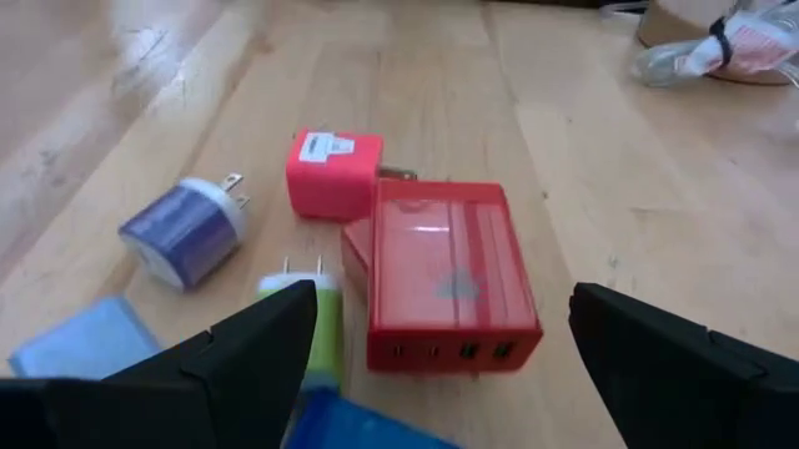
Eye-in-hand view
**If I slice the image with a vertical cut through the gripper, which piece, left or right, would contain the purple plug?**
Left

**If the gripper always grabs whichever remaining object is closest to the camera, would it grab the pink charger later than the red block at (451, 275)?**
Yes

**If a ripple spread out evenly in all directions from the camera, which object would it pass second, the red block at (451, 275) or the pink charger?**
The pink charger

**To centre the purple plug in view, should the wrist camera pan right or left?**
Left

